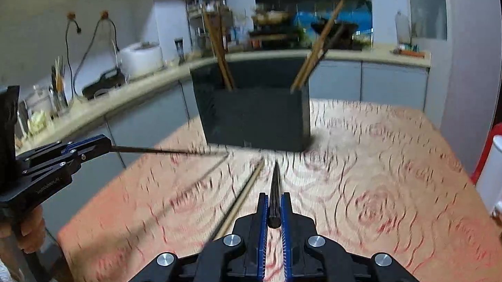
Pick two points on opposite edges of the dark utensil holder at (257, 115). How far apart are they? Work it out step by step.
Real size ≈ 16.2 cm
Edge pixels: (249, 60), (252, 147)
Size in pixels = sqrt((252 - 249)^2 + (147 - 60)^2) = 87 px
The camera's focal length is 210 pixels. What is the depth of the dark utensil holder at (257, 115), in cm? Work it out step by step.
Distance = focal length * real size / size in pixels = 210 * 16.2 / 87 = 39.1 cm
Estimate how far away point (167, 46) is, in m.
1.199
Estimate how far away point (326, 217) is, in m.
0.245
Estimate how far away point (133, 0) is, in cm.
101.0
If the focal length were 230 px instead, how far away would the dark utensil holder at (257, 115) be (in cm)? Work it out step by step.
Distance = focal length * real size / size in pixels = 230 * 16.2 / 87 = 42.8 cm
